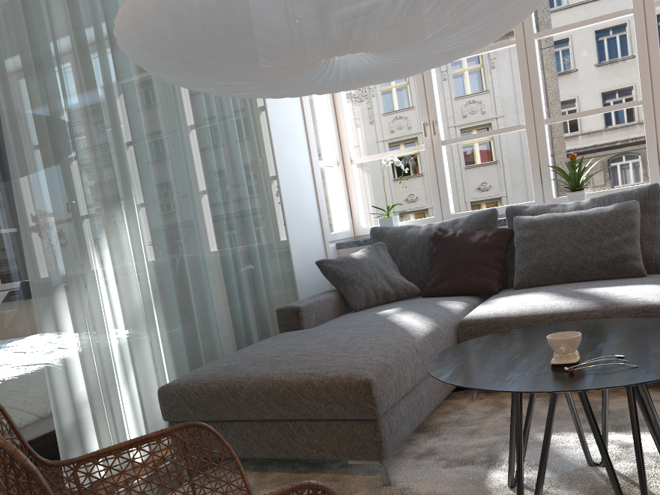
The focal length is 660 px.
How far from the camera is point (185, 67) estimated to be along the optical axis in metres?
2.14

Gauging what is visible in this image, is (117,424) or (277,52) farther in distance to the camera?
(117,424)

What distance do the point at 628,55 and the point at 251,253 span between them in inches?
2261

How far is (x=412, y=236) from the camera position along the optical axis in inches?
160

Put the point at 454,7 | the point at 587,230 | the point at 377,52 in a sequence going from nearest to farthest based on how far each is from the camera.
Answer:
the point at 454,7
the point at 377,52
the point at 587,230

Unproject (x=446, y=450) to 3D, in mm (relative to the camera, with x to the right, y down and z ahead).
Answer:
(450, 781, 2485)

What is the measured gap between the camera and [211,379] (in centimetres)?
258

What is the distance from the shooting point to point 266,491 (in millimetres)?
2374

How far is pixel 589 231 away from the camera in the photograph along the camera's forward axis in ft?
11.3

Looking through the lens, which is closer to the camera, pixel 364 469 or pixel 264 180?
pixel 364 469

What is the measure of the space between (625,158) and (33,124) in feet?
191

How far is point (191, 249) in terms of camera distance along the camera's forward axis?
3276mm

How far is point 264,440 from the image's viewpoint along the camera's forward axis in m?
2.45

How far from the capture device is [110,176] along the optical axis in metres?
2.88

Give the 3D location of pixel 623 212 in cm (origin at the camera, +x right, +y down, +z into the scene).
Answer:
(152, -18, 343)

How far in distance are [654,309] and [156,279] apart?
7.07 feet

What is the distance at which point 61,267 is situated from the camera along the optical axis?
258 cm

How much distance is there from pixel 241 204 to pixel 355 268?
74cm

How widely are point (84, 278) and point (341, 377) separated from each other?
1.14 m

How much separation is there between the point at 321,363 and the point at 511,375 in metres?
0.92

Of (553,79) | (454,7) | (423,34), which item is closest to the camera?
(454,7)

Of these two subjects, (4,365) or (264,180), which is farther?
(264,180)

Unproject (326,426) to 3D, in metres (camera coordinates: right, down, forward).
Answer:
(-0.01, 0.64, 2.33)
